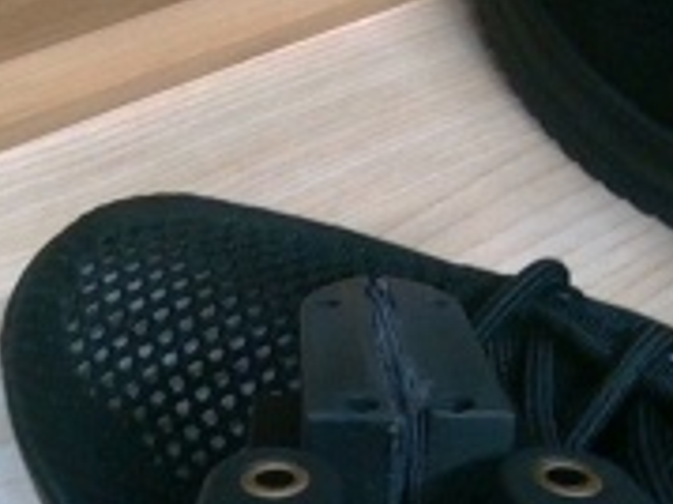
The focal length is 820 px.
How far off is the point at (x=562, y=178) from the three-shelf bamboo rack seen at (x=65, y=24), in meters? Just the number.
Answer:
0.152
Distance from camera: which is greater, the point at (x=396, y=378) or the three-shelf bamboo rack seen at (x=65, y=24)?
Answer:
three-shelf bamboo rack seen at (x=65, y=24)
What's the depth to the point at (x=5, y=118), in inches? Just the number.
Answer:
8.5
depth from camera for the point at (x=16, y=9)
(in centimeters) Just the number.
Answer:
24.1
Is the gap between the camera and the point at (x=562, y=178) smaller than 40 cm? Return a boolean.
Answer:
True
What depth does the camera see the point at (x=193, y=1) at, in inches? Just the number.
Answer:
9.8
